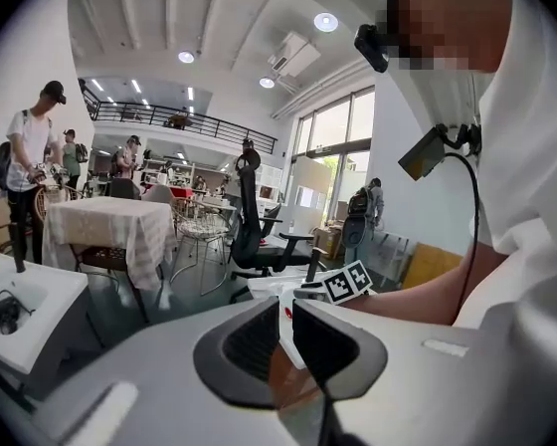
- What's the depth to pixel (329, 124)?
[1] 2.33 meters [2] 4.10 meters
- 2
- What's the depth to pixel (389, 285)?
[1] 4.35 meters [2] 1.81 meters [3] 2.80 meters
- 2
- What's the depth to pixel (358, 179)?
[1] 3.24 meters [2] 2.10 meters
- 1
